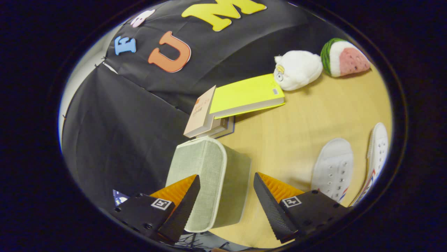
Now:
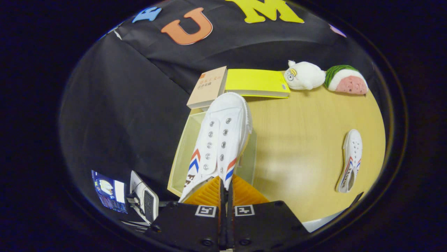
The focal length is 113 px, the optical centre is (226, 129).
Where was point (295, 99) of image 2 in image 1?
[294, 103]
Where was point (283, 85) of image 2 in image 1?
[274, 89]
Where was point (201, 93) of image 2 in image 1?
[194, 121]
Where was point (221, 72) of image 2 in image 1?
[210, 93]
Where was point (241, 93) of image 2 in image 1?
[230, 113]
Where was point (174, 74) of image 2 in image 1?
[178, 102]
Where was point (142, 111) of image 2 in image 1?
[157, 140]
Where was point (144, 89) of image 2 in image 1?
[154, 120]
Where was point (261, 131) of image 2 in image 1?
[257, 152]
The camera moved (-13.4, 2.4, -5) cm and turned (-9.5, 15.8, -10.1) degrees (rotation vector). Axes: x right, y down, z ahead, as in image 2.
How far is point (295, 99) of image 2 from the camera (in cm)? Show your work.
Match in image 1: (294, 103)
Lens distortion: too large to triangulate
Depth ≈ 39.7 cm
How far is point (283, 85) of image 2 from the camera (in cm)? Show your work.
Match in image 1: (274, 89)
Lens distortion: too large to triangulate
Depth ≈ 39.7 cm
